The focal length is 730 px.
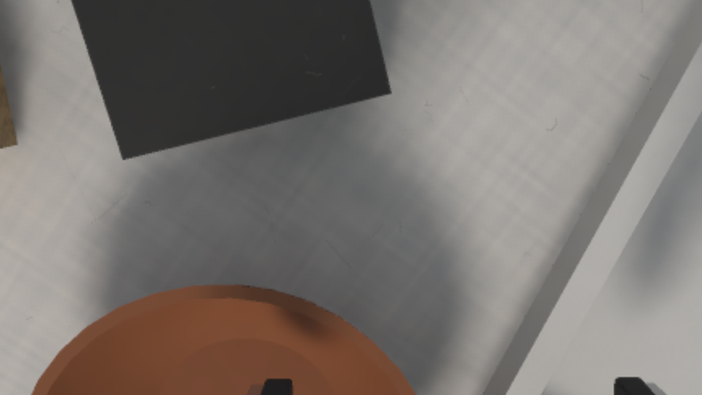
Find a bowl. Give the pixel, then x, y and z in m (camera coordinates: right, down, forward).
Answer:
[198, 389], at (-0.040, 0.050, 0.190)

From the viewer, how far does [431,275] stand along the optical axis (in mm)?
187

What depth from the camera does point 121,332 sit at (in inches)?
6.58

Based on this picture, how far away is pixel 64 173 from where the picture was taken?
0.605 ft

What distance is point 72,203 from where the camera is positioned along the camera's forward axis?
0.610 ft

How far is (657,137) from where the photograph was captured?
0.164 meters

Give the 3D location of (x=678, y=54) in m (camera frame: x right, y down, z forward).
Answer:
(0.077, -0.034, 0.170)

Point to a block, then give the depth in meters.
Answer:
(221, 30), 0.128 meters

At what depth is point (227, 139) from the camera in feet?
0.597

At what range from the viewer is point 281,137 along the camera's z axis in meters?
0.182

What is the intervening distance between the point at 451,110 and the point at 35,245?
111mm

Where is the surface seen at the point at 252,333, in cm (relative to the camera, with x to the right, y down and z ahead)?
(-2.5, 3.5, 18.5)

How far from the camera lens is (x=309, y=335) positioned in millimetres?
180

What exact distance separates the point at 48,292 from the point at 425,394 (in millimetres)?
102
